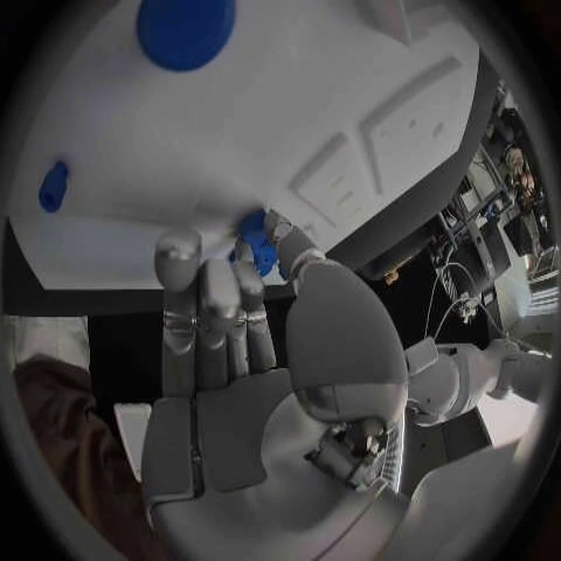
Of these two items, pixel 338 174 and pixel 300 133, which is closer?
pixel 300 133

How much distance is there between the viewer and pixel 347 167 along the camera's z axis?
0.352ft

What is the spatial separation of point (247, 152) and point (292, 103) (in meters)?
0.03

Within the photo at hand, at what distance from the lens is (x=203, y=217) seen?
10.9cm

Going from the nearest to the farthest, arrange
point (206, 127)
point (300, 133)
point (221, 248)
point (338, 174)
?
point (206, 127) < point (300, 133) < point (338, 174) < point (221, 248)

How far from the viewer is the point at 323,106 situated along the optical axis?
0.218ft

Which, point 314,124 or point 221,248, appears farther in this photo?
point 221,248

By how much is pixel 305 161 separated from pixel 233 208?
61mm

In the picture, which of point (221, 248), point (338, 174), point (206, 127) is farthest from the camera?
point (221, 248)

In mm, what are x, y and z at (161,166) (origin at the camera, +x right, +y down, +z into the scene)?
(-59, -47, 60)

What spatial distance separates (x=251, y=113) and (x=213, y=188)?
4.6cm

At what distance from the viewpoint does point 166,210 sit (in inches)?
3.37

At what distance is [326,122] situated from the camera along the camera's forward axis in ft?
0.25

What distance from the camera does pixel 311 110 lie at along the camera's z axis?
0.07 meters

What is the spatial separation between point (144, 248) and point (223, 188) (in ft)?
0.26

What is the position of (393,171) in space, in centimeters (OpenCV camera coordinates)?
(12.7, -9.5, 12.7)

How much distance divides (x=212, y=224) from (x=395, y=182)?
0.691ft

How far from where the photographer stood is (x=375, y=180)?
0.14 m

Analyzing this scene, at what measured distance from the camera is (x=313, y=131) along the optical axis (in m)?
0.08

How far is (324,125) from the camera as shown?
0.253ft

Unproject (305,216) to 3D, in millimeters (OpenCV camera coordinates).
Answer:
(31, -53, 159)

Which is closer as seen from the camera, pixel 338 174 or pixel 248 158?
pixel 248 158

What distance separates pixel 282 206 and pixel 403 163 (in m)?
0.14
